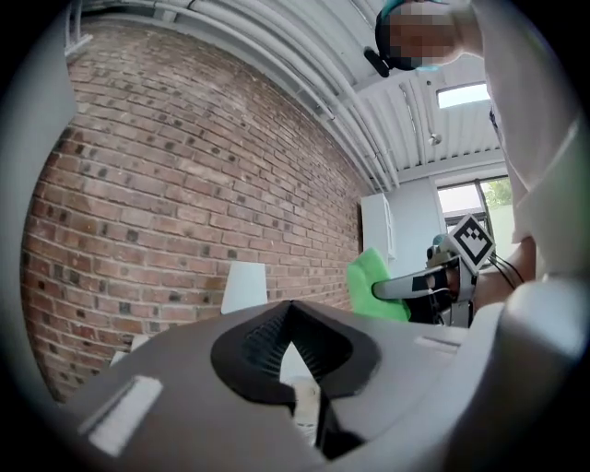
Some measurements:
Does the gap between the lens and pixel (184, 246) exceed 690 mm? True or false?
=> false
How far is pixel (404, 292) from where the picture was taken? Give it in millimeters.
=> around 152 mm
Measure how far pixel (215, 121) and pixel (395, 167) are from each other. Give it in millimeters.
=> around 3127 mm
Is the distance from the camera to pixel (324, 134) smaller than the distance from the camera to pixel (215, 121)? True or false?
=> false
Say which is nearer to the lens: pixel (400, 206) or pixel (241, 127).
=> pixel (241, 127)
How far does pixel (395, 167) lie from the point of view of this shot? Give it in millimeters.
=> around 2273 mm
